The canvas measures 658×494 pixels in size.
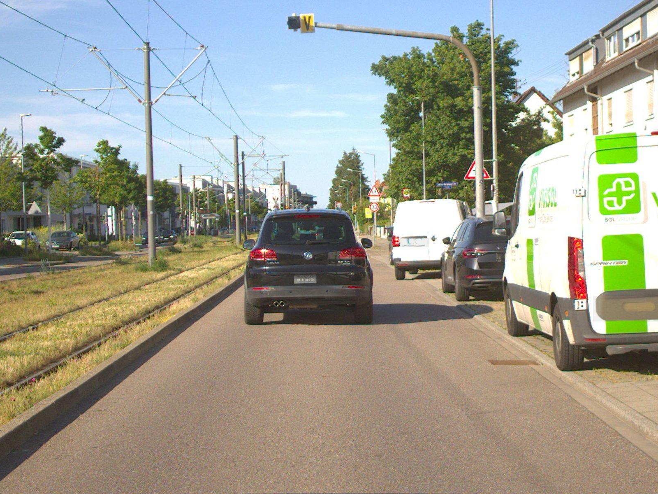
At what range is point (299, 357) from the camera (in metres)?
15.6

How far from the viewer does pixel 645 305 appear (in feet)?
41.6

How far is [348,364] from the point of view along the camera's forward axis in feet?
48.8

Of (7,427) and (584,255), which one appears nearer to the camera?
(7,427)

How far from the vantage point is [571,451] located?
9.37 m

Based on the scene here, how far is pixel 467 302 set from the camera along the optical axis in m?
24.5

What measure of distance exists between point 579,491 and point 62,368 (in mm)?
8516

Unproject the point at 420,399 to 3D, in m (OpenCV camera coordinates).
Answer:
(0.78, 1.29, 12.03)

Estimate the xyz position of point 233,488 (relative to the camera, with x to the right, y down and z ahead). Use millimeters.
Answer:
(-551, 1384, 8136)

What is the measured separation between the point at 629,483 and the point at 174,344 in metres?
9.56

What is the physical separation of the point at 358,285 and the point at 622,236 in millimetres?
6586

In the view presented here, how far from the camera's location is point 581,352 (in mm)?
13335

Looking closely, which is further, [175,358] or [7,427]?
[175,358]

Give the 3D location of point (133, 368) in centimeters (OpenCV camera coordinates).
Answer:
(-196, 121, 1418)

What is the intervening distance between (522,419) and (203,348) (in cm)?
648

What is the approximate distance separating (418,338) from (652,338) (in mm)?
5429

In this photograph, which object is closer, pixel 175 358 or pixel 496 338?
pixel 175 358

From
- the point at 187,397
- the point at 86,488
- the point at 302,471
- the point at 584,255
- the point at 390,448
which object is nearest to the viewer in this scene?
the point at 86,488

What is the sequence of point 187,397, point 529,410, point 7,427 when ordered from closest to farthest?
point 7,427 < point 529,410 < point 187,397

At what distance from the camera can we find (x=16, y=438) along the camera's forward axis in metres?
9.19

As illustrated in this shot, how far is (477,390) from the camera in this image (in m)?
12.7

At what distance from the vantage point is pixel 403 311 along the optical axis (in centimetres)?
2270

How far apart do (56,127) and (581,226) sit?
6235 centimetres
